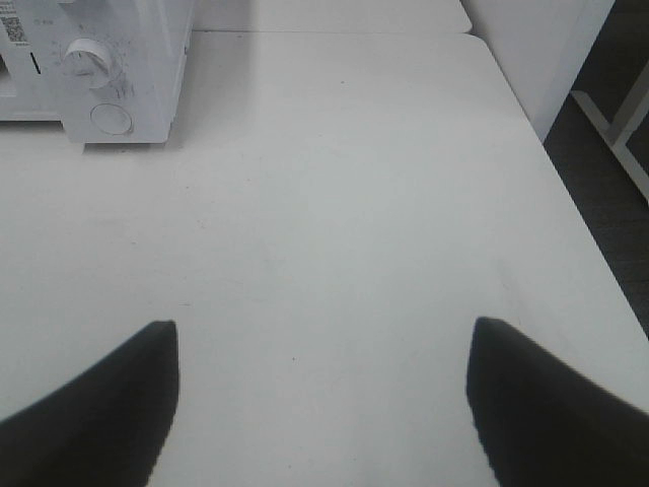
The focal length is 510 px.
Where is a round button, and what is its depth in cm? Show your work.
Location: (112, 119)
Edges: (91, 119), (131, 119)
Size in the image = 131 − 91 = 40 px
Real size ≈ 3.5 cm
Depth = focal length × real size / size in the image = 510 × 3.5 / 40 = 44.6 cm
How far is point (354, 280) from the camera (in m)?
0.43
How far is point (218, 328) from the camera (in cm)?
39.6
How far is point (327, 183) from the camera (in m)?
0.51
